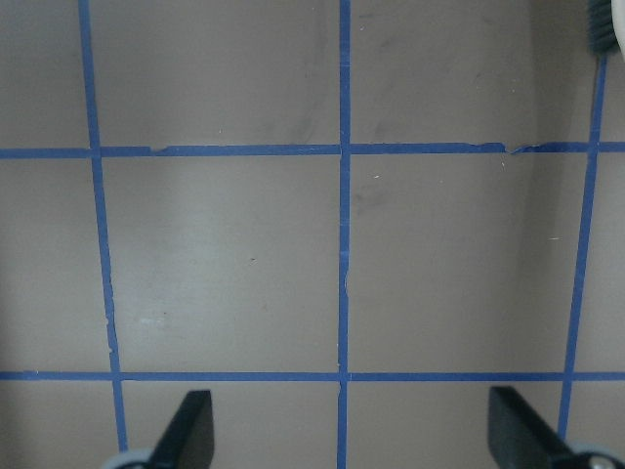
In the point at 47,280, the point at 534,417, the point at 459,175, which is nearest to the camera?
the point at 534,417

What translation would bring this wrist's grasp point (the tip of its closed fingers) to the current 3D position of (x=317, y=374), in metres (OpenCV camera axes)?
(-0.011, 0.094, 0.326)

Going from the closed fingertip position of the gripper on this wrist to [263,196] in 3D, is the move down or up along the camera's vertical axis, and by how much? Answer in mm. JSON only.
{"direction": "up", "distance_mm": 94}

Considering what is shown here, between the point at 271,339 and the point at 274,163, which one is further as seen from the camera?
the point at 271,339

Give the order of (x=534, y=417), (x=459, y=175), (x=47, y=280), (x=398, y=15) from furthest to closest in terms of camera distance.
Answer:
(x=47, y=280) → (x=459, y=175) → (x=398, y=15) → (x=534, y=417)

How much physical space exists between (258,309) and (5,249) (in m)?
0.268

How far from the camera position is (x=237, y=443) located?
50.3 centimetres

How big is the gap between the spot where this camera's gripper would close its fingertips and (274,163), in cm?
31.4

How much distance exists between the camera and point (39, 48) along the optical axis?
425 mm

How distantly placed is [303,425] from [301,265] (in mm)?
183

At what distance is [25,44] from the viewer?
424 millimetres

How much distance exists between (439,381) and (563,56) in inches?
13.55

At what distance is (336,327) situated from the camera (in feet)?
1.556

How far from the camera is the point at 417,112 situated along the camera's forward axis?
43.0 centimetres

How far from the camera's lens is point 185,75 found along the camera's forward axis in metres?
0.427

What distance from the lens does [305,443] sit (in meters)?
0.502

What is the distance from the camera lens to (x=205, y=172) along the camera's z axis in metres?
0.445

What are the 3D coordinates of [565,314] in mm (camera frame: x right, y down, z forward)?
(256, 85, 465)

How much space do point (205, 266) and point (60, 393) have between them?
0.735 ft

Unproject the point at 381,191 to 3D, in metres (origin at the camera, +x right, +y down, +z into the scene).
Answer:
(0.062, -0.039, 0.445)

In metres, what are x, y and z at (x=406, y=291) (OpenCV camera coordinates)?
(0.091, 0.062, 0.465)

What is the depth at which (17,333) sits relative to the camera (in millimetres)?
483

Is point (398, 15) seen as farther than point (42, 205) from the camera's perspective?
No

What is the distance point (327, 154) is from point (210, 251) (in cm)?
15.4

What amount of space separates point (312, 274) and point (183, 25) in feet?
0.877

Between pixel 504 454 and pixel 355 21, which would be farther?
pixel 355 21

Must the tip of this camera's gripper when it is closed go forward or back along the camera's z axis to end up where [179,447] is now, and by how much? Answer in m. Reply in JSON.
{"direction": "back", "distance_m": 0.049}
